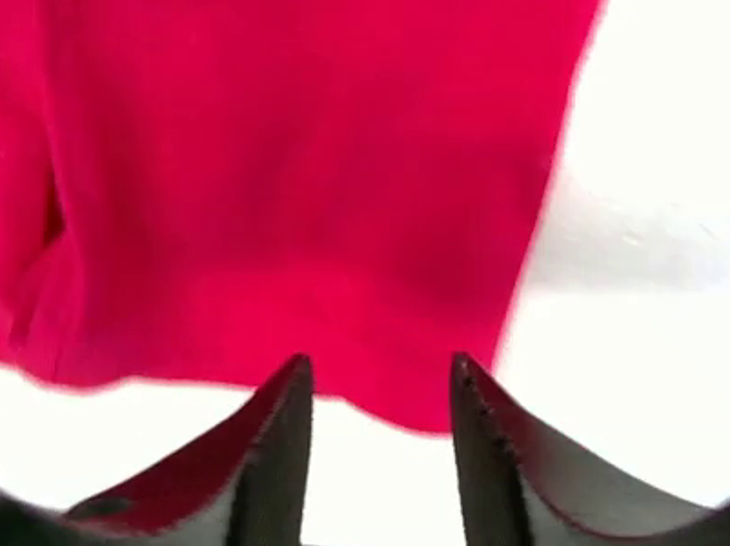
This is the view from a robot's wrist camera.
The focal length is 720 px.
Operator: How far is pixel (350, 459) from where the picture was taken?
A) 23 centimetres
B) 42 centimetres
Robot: A)
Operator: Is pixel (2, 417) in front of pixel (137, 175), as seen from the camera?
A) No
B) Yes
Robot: A)
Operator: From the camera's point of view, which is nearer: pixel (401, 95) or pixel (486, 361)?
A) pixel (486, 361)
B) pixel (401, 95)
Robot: B)
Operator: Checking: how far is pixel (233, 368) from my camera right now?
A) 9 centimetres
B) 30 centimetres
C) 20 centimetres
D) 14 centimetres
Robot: C)
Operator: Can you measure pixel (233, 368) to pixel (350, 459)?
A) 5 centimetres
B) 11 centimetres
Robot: A)
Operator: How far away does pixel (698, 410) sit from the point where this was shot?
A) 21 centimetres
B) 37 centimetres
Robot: A)
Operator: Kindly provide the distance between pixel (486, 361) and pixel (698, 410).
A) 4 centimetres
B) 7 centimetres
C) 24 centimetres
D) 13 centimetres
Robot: B)
